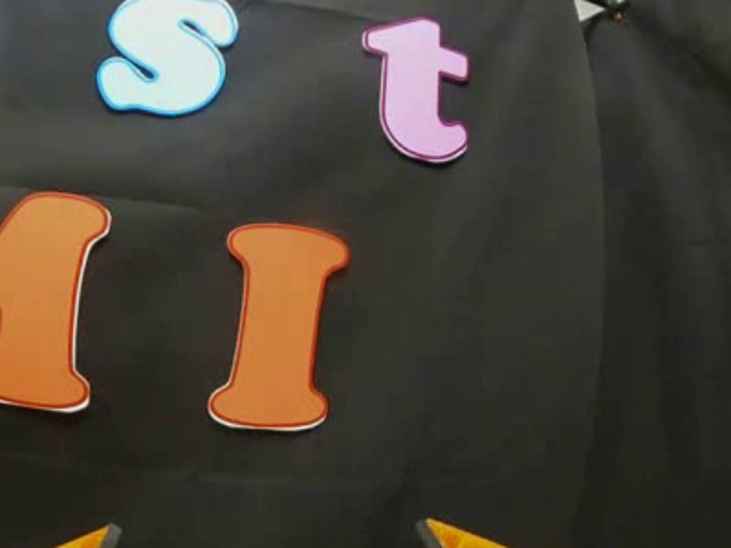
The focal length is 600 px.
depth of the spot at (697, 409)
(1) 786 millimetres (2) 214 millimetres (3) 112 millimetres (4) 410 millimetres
1
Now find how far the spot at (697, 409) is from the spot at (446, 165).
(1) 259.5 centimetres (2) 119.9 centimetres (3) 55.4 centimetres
3
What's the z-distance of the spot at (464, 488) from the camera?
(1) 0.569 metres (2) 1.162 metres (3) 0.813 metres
3
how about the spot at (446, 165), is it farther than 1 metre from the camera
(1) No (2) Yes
1
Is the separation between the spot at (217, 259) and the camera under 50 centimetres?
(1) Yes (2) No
2
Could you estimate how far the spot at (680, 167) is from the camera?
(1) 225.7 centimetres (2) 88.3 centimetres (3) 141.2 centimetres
2
